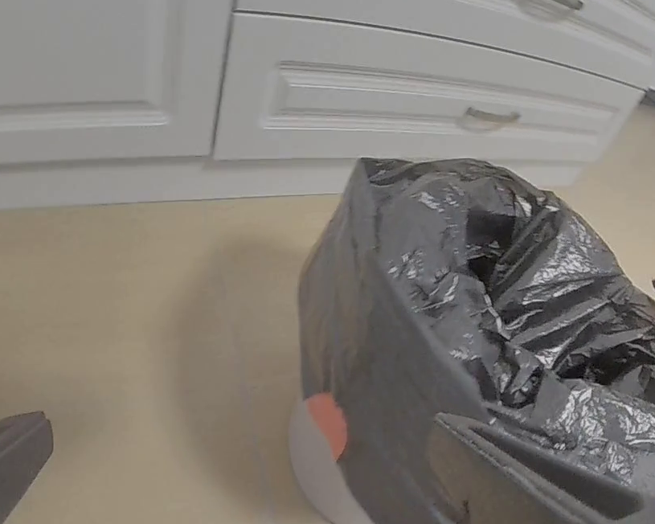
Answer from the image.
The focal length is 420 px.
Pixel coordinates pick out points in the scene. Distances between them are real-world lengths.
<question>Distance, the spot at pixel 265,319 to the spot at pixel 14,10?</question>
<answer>39.8 centimeters</answer>
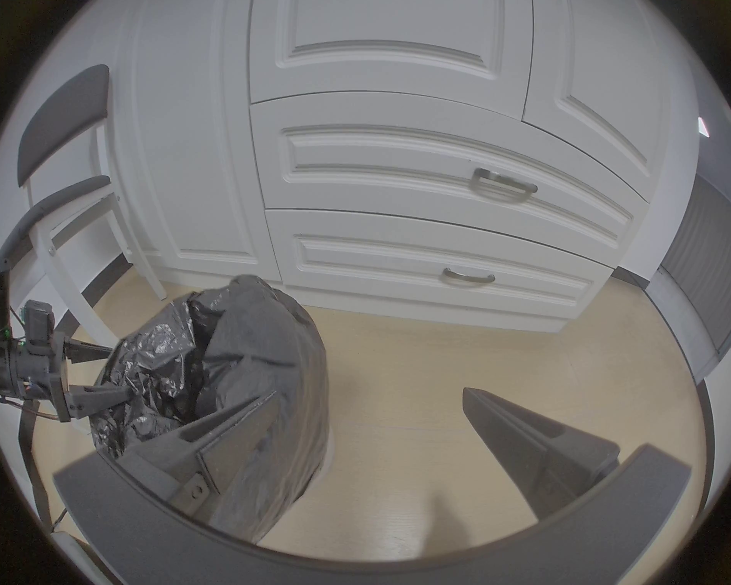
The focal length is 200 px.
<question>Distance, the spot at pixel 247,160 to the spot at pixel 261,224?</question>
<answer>12.3 centimeters</answer>
